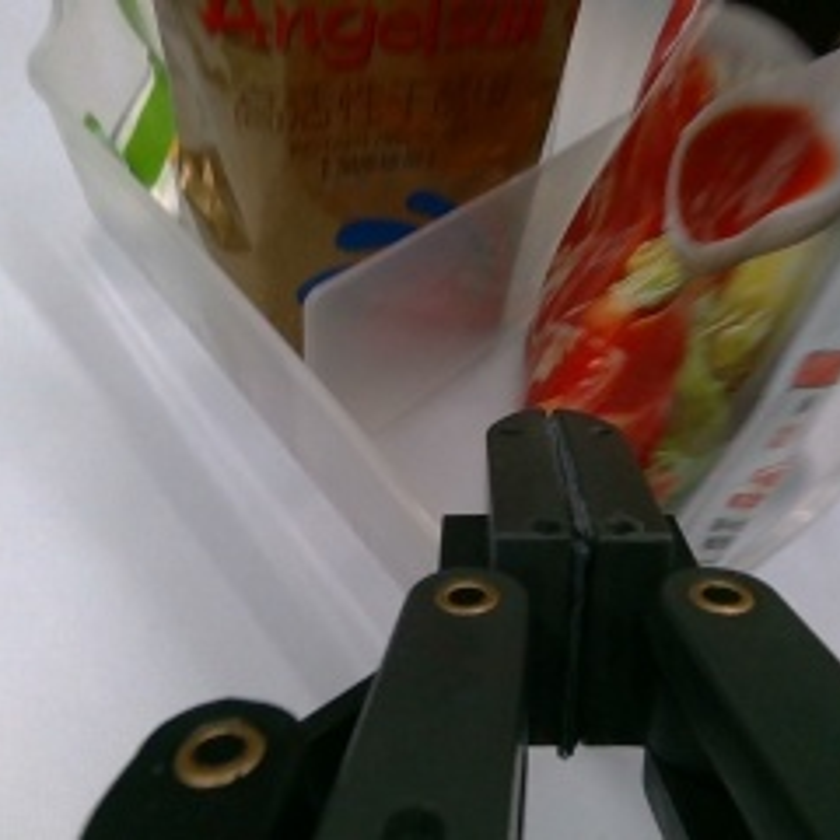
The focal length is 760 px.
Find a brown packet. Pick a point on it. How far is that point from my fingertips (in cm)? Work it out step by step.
Where the fingertips would meet: pixel (544, 478), depth ≈ 11.2 cm
Brown packet: pixel (365, 106), depth ≈ 14.3 cm
Forward = object depth - fingertip depth = 14.3 - 11.2 = 3.1 cm
Right of the fingertips ≈ -3.1 cm
Down from the fingertips ≈ -6.8 cm
Total distance = √(forward² + right² + down²) = √(3.1² + (-3.1)² + (-6.8)²) = 8.1 cm
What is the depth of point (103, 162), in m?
0.192
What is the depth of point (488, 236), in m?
0.183
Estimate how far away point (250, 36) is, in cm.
12.6
